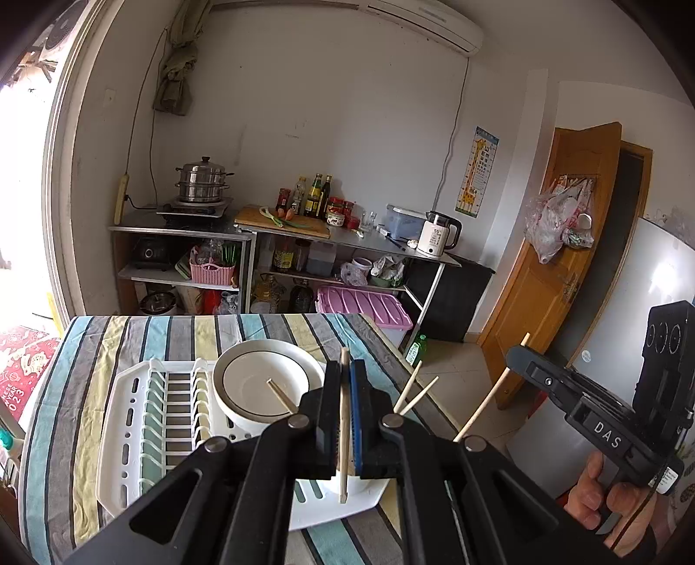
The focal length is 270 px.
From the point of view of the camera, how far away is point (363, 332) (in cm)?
63.2

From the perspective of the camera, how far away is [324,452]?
71 mm

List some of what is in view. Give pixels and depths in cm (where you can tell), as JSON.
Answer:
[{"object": "bowl", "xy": [260, 383], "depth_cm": 35.7}, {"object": "chopstick", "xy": [343, 427]}]

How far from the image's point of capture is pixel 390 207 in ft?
4.949

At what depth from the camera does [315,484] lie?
0.279 metres

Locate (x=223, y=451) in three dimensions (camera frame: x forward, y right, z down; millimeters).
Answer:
(63, -35, 45)

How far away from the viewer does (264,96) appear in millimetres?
1147

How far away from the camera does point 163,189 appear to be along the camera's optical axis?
122.9 cm

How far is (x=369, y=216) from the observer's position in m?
1.562

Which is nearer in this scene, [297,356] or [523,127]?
[297,356]

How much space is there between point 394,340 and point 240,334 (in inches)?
45.47

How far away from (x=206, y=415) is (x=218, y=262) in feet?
3.130

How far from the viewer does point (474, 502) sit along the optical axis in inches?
1.81

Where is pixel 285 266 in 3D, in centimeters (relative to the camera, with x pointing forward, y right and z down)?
(153.8, -33.8, -19.1)

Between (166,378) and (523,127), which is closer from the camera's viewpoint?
(166,378)

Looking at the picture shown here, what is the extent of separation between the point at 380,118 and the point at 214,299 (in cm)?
145.5

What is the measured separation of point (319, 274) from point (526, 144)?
188.6 cm

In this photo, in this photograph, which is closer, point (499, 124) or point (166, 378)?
point (166, 378)
